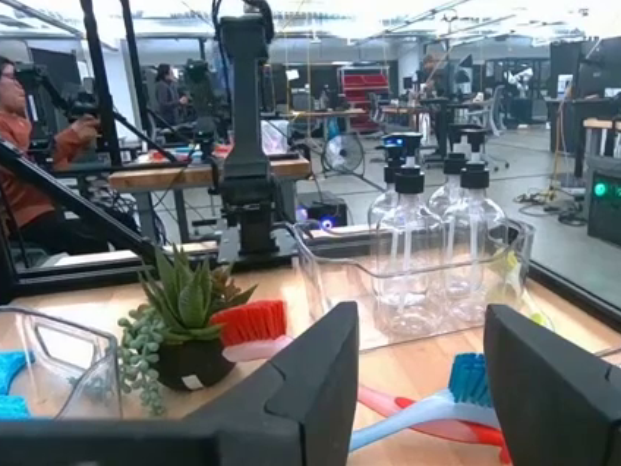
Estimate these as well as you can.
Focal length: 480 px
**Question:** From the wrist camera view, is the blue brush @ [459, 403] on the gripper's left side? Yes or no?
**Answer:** no

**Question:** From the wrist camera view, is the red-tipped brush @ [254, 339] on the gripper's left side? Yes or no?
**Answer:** yes

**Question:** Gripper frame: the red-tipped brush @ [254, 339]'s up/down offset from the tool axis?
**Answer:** That's 15.1 cm down, gripper frame.

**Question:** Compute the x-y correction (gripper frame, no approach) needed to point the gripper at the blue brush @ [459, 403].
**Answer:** Go 4.9 cm right and 16.4 cm down.

